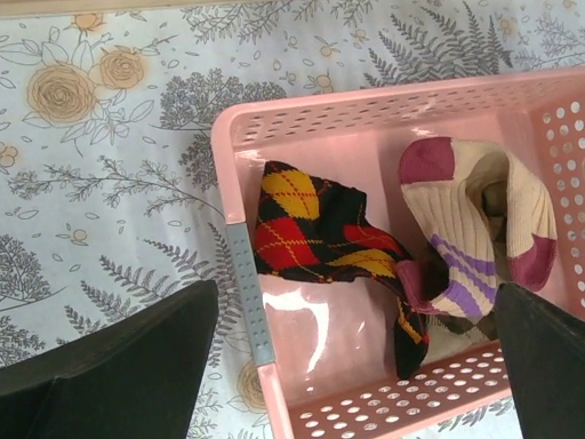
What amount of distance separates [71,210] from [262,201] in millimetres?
125

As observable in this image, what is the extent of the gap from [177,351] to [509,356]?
3.44 inches

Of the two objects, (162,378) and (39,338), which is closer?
(162,378)

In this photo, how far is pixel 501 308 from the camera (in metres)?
0.138

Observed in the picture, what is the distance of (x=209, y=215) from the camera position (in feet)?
1.173

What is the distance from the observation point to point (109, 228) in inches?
13.58

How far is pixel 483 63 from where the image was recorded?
0.412 metres

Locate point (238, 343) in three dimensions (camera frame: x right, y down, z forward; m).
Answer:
(-0.037, 0.088, 0.354)

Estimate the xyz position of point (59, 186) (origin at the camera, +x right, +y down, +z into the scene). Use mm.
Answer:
(-148, -21, 341)

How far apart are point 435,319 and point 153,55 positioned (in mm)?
274

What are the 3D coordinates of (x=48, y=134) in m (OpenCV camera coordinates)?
(-0.155, -0.055, 0.343)

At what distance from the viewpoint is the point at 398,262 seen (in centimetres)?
32.9

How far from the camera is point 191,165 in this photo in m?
0.358

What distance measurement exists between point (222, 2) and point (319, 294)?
0.736 feet

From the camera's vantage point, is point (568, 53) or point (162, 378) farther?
point (568, 53)

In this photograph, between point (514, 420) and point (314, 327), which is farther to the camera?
point (514, 420)

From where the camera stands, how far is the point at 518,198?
32.7 cm

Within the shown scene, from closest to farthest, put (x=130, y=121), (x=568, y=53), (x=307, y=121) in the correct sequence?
1. (x=307, y=121)
2. (x=130, y=121)
3. (x=568, y=53)

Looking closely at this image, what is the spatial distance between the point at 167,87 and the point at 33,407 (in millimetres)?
315

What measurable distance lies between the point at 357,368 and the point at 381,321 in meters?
0.039

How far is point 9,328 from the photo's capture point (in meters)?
0.330

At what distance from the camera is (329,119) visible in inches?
13.03

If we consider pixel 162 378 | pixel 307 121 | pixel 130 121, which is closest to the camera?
pixel 162 378
